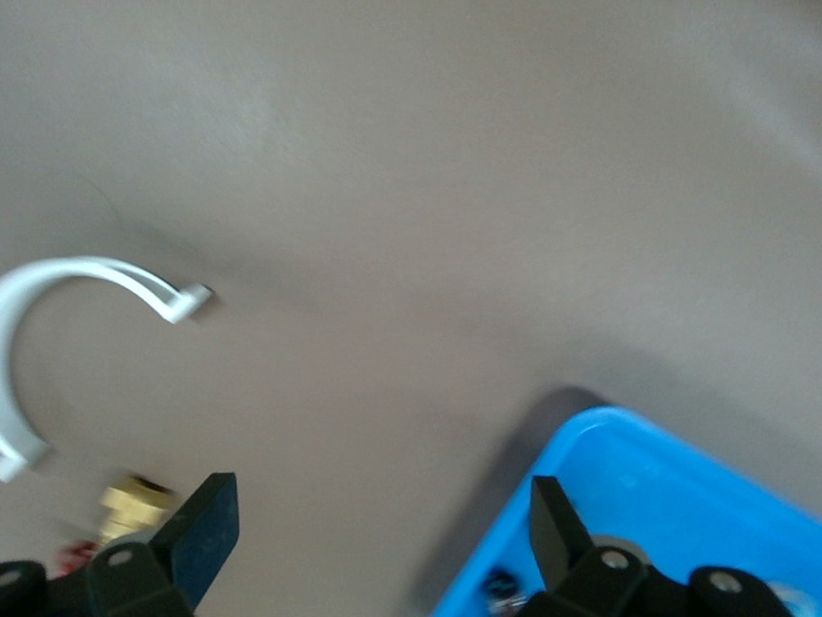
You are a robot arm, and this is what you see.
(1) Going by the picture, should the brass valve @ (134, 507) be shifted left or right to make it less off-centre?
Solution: right
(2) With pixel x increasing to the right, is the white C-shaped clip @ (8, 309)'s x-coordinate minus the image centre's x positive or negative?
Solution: negative
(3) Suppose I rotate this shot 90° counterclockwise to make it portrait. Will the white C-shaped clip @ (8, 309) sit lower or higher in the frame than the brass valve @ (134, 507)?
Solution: lower
